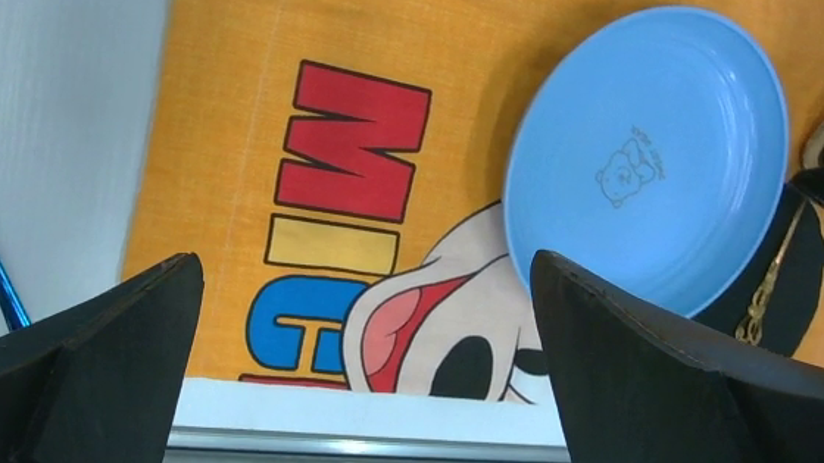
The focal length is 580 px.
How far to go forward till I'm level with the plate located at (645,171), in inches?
about 6.4 inches

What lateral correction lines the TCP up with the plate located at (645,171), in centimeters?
17.5 centimeters right

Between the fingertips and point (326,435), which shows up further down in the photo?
point (326,435)

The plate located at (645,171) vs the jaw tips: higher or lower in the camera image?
higher

